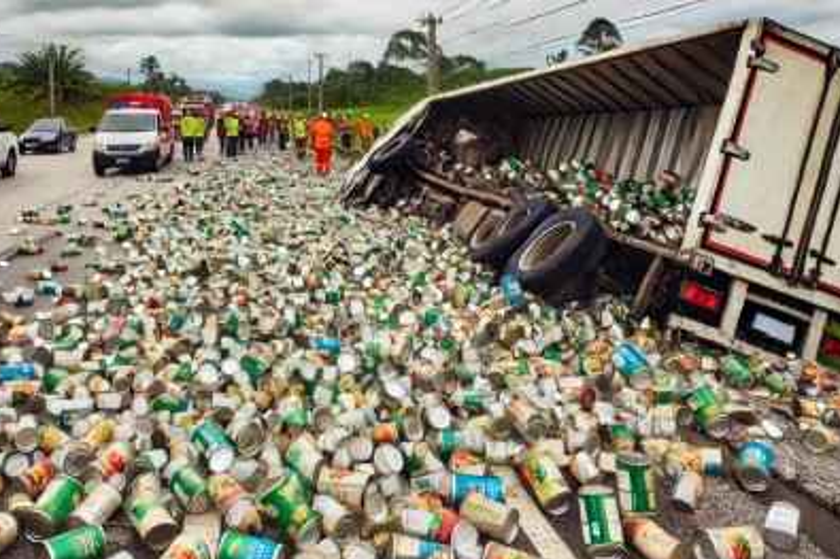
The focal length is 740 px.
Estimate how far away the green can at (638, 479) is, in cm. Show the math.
Edges: (635, 451), (637, 514)
Physical span ~ 29.9 cm
Span in pixels = sqrt((637 - 635)**2 + (514 - 451)**2) = 63 px
Depth = focal length * physical span / span in pixels = 740 * 29.9 / 63 = 351.2 cm
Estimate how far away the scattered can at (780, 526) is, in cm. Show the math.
Edges: (781, 500), (781, 551)
Physical span ~ 22.7 cm
Span in pixels = 551 - 500 = 51 px
Depth = focal length * physical span / span in pixels = 740 * 22.7 / 51 = 329.4 cm
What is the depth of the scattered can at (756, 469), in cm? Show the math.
Edges: (754, 439), (755, 493)
Physical span ~ 27.8 cm
Span in pixels = sqrt((755 - 754)**2 + (493 - 439)**2) = 54 px
Depth = focal length * physical span / span in pixels = 740 * 27.8 / 54 = 381.0 cm
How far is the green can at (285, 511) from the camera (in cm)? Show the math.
Edges: (269, 479), (307, 545)
Physical span ~ 33.0 cm
Span in pixels = sqrt((307 - 269)**2 + (545 - 479)**2) = 76 px
Depth = focal length * physical span / span in pixels = 740 * 33.0 / 76 = 321.3 cm
